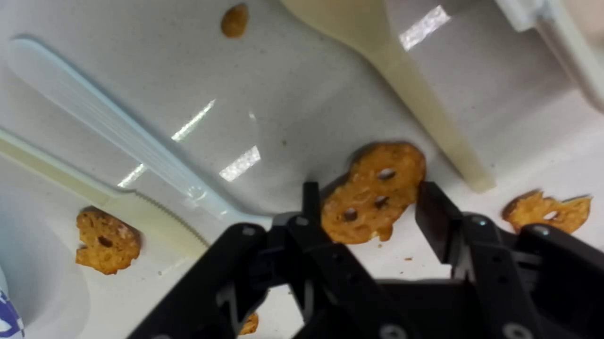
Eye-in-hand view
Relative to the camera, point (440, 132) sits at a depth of 6.1in.
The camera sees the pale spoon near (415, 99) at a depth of 5.8in.
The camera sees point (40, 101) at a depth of 5.8in.
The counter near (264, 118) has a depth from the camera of 6.0in.
